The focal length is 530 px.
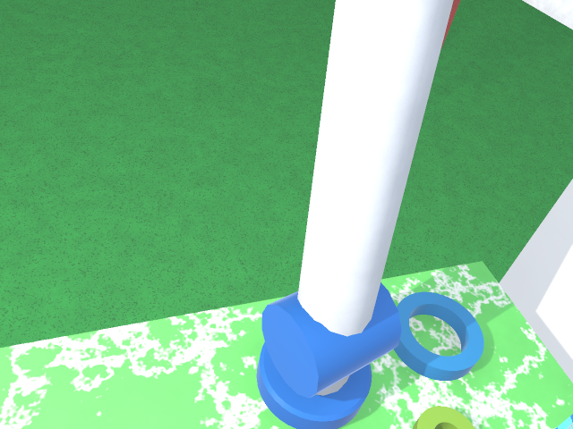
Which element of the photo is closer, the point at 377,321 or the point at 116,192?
the point at 377,321

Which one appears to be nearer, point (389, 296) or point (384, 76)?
point (384, 76)

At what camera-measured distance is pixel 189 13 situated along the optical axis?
2711mm

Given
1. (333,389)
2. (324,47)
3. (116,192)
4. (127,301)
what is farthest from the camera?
(324,47)

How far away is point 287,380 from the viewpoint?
0.53 m

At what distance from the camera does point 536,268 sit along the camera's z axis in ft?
2.65

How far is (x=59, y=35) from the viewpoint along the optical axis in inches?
92.71

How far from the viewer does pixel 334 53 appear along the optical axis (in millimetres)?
350

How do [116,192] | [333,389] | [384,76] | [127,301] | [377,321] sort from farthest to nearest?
[116,192] > [127,301] > [333,389] > [377,321] > [384,76]

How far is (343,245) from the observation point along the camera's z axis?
0.42 metres

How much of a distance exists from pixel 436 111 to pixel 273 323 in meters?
2.09

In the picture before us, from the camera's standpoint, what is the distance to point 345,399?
555mm

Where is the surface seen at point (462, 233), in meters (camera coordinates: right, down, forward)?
(0.612, 0.067, 1.836)

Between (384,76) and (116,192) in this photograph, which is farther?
(116,192)

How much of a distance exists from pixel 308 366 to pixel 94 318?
1.04 meters

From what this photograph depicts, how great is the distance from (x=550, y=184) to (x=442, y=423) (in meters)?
1.83

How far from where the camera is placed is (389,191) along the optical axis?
0.39 metres

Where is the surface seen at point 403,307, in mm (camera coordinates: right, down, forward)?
(148, 119, 670)

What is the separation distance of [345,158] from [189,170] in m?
1.52

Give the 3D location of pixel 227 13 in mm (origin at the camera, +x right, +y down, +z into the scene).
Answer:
(-309, -1059, 2783)

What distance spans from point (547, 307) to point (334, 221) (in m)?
0.54

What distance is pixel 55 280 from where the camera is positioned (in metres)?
1.44

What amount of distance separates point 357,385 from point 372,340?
0.09 m
